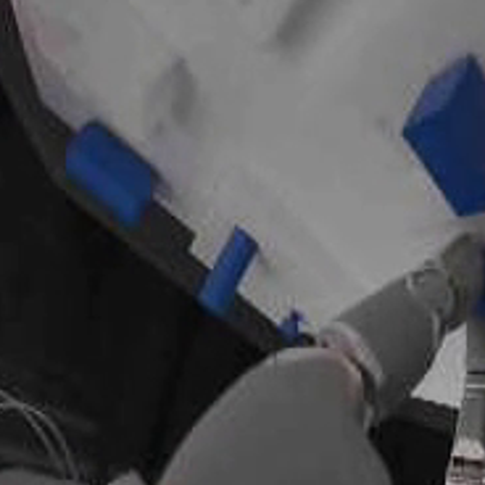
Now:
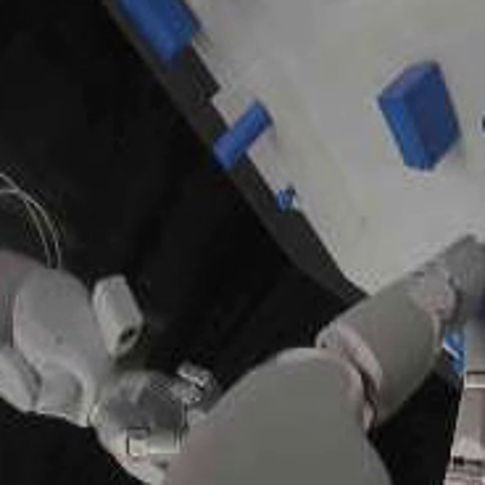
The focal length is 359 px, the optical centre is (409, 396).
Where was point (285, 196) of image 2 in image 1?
[291, 323]
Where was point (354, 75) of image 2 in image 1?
[346, 137]
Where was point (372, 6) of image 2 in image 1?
[358, 22]
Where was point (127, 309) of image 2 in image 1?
out of view
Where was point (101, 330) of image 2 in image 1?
out of view
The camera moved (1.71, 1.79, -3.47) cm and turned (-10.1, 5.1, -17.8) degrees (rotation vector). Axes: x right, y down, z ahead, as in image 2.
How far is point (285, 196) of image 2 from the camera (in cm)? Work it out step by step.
In image 1: (291, 323)
Lens distortion: too large to triangulate
Depth by eye ≈ 25.0 cm
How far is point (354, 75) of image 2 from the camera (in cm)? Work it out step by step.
In image 1: (346, 137)
Lens distortion: too large to triangulate
Depth by eye ≈ 11.8 cm
